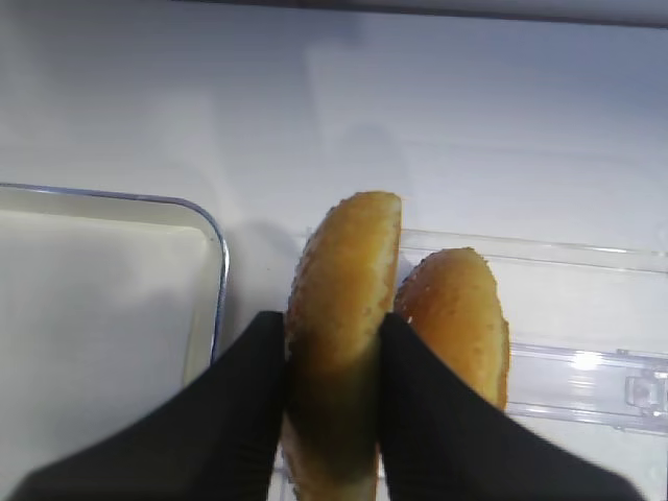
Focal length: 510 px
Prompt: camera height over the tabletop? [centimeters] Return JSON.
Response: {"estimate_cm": 26.5}

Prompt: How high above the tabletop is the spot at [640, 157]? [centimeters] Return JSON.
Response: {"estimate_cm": 0.0}

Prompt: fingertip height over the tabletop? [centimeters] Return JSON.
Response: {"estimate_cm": 14.1}

